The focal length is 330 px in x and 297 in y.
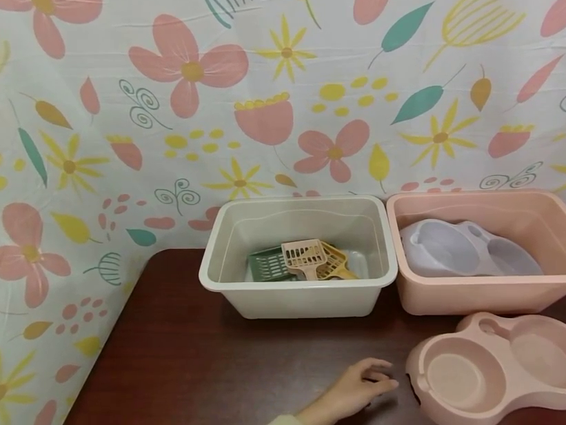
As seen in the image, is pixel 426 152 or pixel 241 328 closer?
pixel 426 152

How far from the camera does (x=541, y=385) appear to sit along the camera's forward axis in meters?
0.458

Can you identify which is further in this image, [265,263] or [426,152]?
[265,263]

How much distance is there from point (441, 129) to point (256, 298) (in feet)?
1.459

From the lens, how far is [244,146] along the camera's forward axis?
0.560 meters

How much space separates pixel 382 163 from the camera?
22.57 inches

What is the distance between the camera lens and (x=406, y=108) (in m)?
0.476

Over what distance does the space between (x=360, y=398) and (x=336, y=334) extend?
0.678 feet

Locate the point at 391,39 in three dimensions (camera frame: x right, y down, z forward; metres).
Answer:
(0.137, -0.241, 0.406)

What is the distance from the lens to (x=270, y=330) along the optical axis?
65.4 centimetres

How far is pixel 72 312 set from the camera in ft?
1.834

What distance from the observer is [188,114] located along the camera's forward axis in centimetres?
51.0

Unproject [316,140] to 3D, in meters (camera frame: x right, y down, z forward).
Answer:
(0.056, -0.133, 0.546)

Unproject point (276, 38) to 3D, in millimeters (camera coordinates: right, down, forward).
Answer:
(-7, -236, 410)

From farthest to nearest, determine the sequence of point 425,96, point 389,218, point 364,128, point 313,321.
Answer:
point 313,321
point 389,218
point 364,128
point 425,96

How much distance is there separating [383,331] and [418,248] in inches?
7.90

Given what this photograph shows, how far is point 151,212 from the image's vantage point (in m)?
0.740

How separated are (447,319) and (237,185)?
49.6 centimetres

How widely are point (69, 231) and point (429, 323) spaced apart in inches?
25.73

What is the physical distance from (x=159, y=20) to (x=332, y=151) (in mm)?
306

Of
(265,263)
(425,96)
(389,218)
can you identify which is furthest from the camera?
(265,263)

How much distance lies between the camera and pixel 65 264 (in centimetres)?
55.0

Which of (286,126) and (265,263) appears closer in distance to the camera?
(286,126)
